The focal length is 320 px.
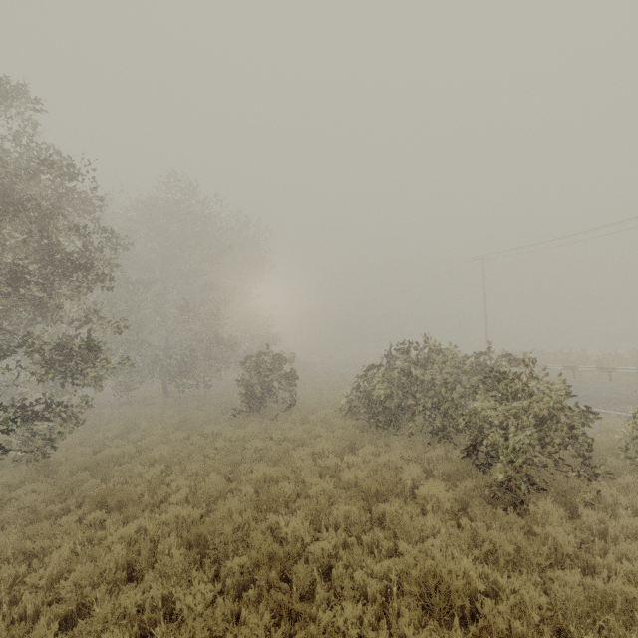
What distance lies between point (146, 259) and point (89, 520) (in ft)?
68.5

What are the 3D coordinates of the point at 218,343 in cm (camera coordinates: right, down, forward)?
(-754, 184, 2402)

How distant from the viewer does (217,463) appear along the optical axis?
9.68m

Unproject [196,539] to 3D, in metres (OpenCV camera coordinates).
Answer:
(-2.21, 3.99, 5.77)

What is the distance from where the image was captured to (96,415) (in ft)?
65.8

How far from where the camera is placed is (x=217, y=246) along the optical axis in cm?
2600

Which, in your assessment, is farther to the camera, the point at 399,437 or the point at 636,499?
the point at 399,437

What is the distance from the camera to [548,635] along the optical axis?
3.52 meters

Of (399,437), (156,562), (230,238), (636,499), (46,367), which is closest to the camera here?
(156,562)

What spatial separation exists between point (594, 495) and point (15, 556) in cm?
1086

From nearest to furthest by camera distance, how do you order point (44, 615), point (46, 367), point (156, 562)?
point (44, 615), point (156, 562), point (46, 367)

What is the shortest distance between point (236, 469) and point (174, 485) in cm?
168

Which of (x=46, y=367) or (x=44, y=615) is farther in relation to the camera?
(x=46, y=367)

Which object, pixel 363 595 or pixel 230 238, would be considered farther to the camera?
pixel 230 238

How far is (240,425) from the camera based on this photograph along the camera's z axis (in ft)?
47.1

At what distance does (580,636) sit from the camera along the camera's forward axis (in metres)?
3.56

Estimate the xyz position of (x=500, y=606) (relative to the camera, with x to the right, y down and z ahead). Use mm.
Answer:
(2187, 3457, 3834)

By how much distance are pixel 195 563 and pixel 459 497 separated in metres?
5.43

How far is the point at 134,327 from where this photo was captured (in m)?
22.5

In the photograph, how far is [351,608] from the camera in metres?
4.17

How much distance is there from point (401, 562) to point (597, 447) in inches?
267

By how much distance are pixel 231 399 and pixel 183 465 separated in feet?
40.5

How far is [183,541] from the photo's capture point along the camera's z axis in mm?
6457
